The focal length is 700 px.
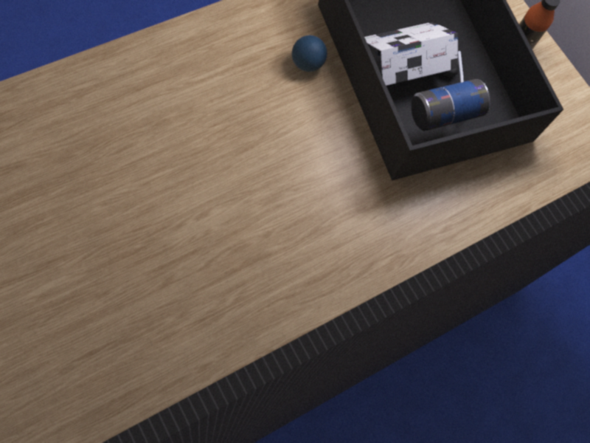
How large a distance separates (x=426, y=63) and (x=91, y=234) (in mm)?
664

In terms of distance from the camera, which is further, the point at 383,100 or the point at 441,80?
the point at 441,80

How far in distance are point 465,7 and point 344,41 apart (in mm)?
298

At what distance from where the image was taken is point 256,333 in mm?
1136

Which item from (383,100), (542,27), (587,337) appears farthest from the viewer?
(587,337)

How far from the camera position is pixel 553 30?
72.69 inches

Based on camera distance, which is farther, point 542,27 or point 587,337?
point 587,337

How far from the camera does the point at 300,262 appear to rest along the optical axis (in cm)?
119.0

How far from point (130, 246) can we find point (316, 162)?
1.184ft

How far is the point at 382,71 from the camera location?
1249 mm

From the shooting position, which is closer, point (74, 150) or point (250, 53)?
point (74, 150)

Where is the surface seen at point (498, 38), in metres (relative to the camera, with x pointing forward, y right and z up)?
(1.348, 0.391, 0.351)

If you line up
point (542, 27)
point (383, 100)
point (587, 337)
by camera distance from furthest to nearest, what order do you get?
point (587, 337)
point (542, 27)
point (383, 100)

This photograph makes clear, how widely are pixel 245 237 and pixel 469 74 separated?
21.99 inches

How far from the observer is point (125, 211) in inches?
46.62

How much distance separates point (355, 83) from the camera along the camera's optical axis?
51.75 inches

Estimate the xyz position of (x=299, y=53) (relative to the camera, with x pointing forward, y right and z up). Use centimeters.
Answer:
(128.0, 0.9, 30.7)

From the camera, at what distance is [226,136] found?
1.260 m

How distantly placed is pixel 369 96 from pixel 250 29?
279mm

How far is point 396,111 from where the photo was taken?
1.183 metres

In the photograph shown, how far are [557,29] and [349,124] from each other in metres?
0.852

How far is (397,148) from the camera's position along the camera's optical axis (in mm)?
1207

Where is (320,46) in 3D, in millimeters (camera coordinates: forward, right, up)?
(1282, 47, 321)
